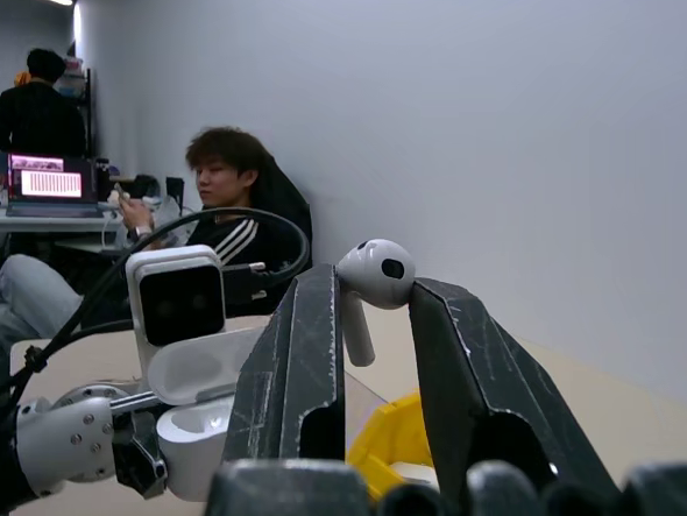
* **distant one of point (256, 398), point (35, 359):** Point (35, 359)
* **point (420, 343) to point (373, 254) straight line:** 0.9 in
* **distance camera to point (642, 510):** 1.8 in
* **d(point (642, 510), point (36, 432)):** 12.0 in
* **distance from camera to point (36, 432):** 10.2 in
* **point (289, 373) distance from viewpoint:** 2.5 in
* **viewer distance to point (420, 343):** 3.6 in
